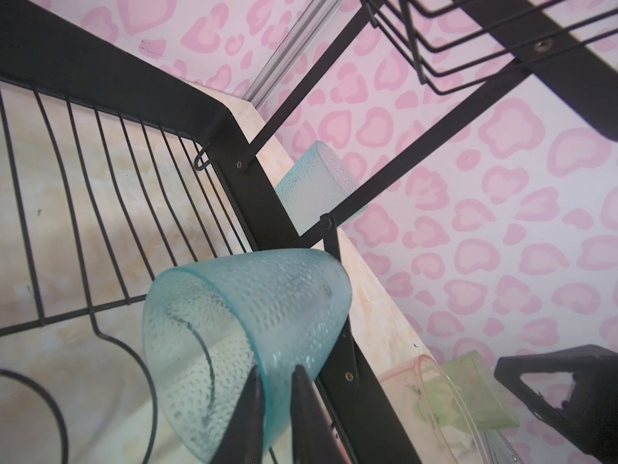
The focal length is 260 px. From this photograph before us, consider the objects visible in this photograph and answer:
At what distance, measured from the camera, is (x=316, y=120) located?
56.6cm

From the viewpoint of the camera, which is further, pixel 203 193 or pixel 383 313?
pixel 383 313

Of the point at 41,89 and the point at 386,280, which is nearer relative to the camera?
the point at 41,89

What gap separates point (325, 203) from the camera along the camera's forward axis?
0.233 metres

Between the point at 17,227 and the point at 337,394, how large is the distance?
22.5cm

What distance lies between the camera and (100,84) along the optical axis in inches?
7.28

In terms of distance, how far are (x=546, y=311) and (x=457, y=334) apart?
5.83 inches

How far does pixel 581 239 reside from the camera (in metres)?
0.493

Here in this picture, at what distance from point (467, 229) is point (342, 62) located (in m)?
0.386

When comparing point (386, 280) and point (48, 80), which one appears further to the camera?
point (386, 280)

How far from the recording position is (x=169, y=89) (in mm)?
214

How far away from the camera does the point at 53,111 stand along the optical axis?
0.167m

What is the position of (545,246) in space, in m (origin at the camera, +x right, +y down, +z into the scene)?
(0.404, 0.023, 0.508)

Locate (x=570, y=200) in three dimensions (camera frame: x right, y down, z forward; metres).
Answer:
(0.422, -0.048, 0.485)

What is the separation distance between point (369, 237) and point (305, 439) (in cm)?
54.7

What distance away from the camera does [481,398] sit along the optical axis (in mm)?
351

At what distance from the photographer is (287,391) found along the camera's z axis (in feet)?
0.283

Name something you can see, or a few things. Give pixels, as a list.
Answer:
- frosted blue cup (236, 313)
